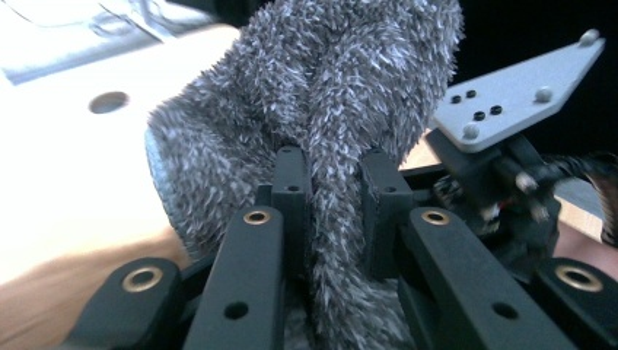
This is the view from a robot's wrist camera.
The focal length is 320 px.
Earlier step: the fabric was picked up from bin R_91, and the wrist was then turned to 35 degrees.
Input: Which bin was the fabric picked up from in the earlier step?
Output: R_91
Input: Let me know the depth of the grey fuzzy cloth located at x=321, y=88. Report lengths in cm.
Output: 11.0 cm
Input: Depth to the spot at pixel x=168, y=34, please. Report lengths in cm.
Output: 177.8 cm
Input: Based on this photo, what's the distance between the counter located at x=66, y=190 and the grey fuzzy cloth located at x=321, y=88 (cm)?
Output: 28.3 cm
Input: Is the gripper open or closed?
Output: Closed on the fabric
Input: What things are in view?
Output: Grey shaggy cloth, black gripper, pale wooden surface, metal plate with holes
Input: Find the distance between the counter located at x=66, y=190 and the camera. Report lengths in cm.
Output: 28.0 cm
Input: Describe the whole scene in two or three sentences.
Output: A black two-fingered gripper is holding a grey, shaggy piece of fabric above a pale wooden surface. On the right is a light metal plate with small holes and bolts, attached to dark machinery. The background is very bright on the left and dark at the upper right.
